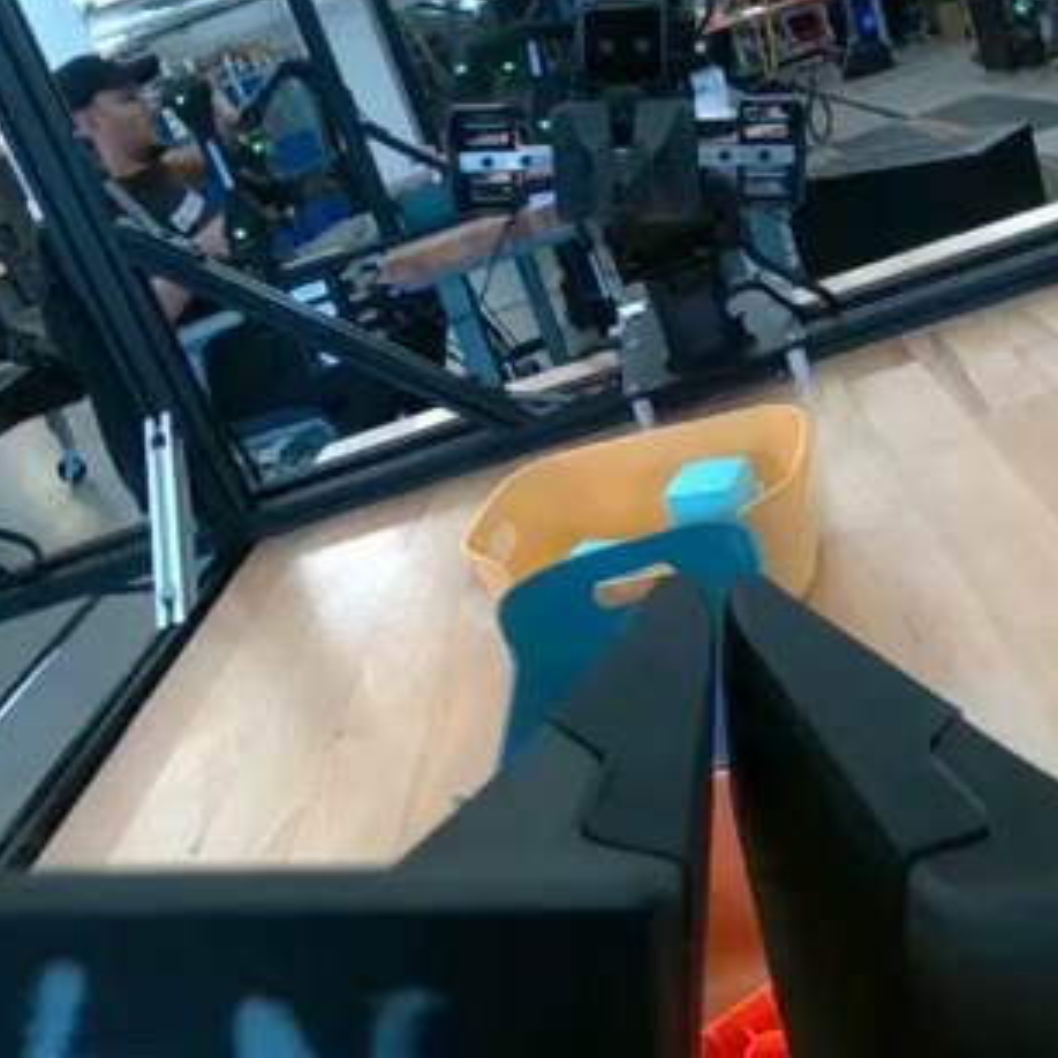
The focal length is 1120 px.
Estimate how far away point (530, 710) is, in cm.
42.1
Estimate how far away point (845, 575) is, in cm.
47.8
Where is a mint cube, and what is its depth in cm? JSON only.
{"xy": [710, 489], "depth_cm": 45.4}
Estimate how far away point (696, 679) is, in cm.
8.1
